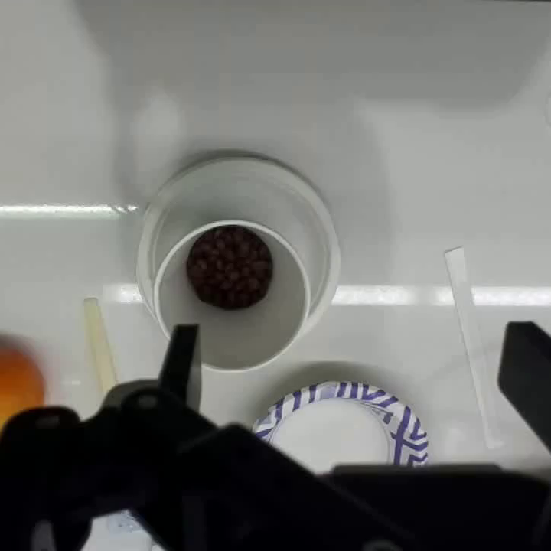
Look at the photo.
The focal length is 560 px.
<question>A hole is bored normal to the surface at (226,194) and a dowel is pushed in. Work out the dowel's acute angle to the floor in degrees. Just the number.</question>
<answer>31</answer>
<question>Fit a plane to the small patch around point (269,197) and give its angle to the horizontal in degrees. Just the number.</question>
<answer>55</answer>
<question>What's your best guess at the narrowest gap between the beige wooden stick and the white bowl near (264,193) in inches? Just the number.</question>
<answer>1.5</answer>
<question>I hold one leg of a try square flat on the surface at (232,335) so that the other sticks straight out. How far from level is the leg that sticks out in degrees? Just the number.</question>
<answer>32</answer>
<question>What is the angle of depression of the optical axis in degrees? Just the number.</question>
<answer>77</answer>
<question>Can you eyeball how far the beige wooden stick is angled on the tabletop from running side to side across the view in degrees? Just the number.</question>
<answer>80</answer>
